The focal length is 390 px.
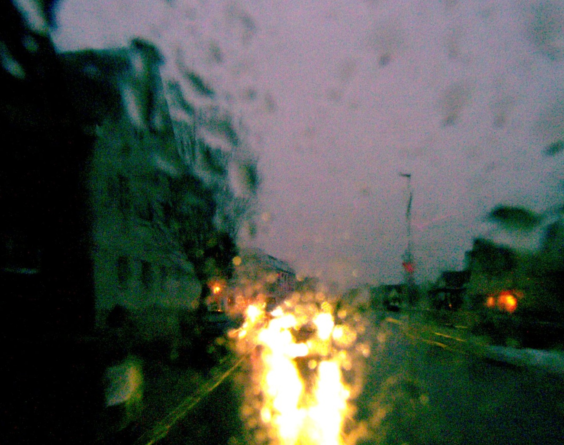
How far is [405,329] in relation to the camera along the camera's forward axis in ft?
67.3

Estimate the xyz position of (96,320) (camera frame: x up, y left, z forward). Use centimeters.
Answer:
(-305, 589, 1208)

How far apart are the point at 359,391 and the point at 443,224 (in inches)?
614

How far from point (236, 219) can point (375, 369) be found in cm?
555

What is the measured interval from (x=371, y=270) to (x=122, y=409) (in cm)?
1912

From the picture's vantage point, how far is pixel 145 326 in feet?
50.5

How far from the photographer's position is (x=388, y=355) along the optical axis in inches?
474

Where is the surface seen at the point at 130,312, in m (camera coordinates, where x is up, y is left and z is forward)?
(-3.29, 5.69, 14.28)

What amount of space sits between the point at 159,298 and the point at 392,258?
488 inches

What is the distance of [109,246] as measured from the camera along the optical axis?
1328cm

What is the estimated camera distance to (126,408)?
152 inches

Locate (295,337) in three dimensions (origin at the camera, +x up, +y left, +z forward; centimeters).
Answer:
(-403, -44, 1339)

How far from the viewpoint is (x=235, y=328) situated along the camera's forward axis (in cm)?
1487

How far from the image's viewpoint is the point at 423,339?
15.9 meters

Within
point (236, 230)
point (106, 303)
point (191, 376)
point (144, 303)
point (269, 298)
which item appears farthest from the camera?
point (269, 298)

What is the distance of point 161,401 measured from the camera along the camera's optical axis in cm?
664

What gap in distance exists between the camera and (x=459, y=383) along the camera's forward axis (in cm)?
764

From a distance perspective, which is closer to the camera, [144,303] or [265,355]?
[265,355]

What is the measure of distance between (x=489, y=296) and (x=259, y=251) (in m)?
41.1

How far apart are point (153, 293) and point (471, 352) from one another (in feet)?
40.7

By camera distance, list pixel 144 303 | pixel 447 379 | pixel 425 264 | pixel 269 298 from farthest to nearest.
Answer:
pixel 269 298
pixel 425 264
pixel 144 303
pixel 447 379

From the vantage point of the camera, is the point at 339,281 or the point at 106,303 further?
the point at 339,281

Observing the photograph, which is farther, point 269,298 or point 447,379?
point 269,298
